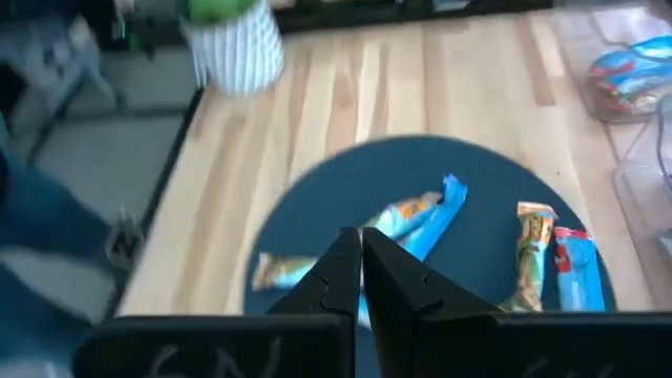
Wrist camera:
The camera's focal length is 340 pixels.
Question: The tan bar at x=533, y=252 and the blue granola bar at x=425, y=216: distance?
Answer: Roughly 10.9 centimeters in a straight line.

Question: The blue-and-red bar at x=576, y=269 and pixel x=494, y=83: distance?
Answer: Roughly 27.8 centimeters in a straight line.

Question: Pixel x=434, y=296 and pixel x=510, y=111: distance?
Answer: Roughly 46.3 centimeters in a straight line.

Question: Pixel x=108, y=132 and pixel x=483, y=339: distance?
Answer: Roughly 226.1 centimeters in a straight line.

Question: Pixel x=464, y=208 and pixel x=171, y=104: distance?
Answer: Roughly 191.6 centimeters in a straight line.

